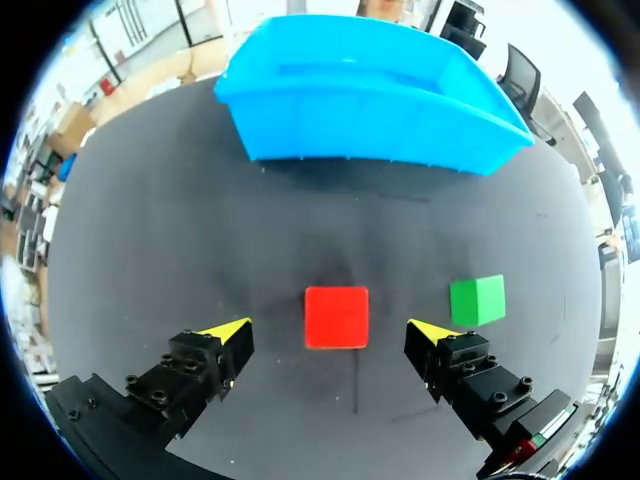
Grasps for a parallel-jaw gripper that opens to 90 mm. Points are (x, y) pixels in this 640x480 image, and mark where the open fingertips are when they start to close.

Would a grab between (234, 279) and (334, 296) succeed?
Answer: No

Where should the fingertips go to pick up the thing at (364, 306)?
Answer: [[287, 314], [375, 313]]

